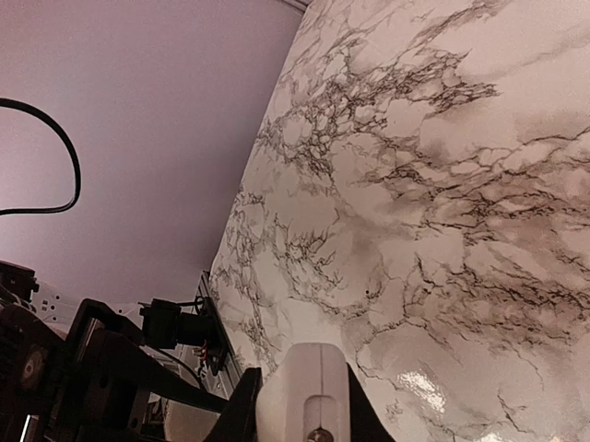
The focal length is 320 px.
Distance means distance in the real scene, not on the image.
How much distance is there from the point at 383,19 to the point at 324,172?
0.703 feet

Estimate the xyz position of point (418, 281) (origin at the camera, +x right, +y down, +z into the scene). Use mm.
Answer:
(92, 44, 210)

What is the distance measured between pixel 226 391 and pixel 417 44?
535 mm

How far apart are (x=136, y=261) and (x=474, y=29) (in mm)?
756

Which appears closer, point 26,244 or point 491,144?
point 491,144

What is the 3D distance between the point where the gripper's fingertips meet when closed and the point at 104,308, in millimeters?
121

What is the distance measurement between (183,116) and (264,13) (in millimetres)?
335

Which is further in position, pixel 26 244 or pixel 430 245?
pixel 26 244

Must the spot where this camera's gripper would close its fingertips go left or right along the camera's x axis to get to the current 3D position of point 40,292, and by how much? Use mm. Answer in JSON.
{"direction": "left", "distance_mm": 380}

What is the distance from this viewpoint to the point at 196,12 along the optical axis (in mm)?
624

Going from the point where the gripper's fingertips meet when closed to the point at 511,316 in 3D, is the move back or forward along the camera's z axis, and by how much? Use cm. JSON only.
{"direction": "forward", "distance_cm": 4.7}

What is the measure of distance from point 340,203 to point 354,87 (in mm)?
152

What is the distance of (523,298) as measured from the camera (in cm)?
13.7

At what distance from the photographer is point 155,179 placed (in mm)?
670

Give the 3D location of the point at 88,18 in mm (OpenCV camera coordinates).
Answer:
(-458, -459, 527)

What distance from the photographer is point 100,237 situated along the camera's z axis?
0.648m

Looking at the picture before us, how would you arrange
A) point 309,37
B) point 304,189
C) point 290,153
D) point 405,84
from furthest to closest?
1. point 309,37
2. point 290,153
3. point 304,189
4. point 405,84

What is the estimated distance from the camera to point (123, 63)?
0.589 metres

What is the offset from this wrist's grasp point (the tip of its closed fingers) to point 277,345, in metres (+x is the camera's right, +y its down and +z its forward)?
(-0.014, 0.099, 0.261)

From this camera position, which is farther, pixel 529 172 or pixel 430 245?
pixel 430 245

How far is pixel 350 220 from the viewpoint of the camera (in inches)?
11.83

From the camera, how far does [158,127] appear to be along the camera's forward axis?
0.650 m

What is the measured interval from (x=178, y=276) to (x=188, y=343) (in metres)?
0.231

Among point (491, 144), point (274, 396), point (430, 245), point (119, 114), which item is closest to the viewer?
point (274, 396)

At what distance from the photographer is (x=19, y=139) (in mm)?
526

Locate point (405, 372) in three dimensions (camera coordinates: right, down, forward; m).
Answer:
(0.081, 0.107, 0.193)

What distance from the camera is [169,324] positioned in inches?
20.30
